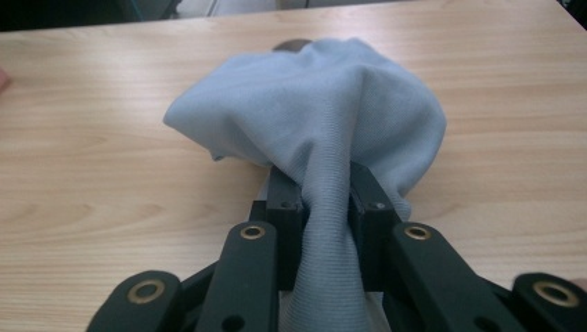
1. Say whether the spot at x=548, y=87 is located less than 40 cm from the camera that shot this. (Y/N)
Y
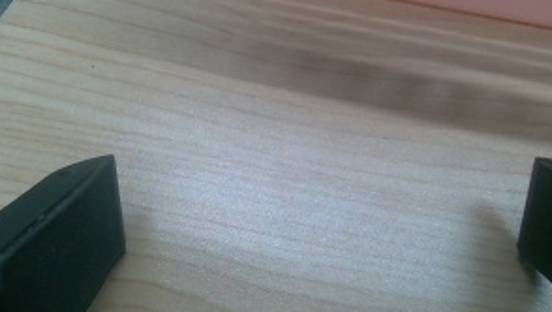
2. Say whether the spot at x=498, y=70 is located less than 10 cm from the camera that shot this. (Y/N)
N
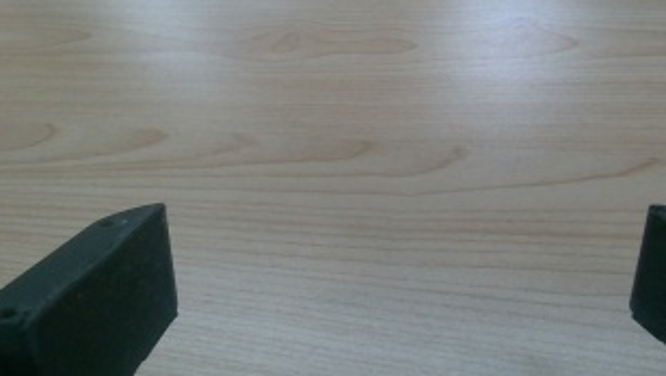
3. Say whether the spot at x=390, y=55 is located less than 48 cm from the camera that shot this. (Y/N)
Y
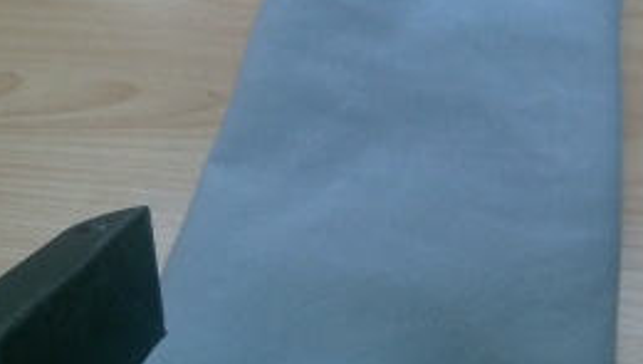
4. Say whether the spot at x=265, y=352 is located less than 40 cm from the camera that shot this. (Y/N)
Y
